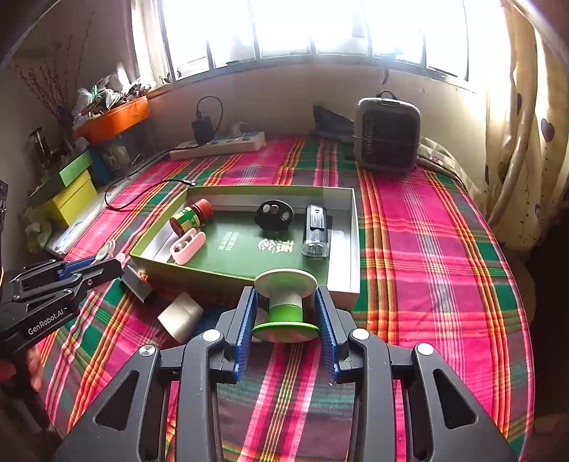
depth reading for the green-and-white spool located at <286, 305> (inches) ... 4.1
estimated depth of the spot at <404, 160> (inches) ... 12.6
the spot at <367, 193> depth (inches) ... 12.2
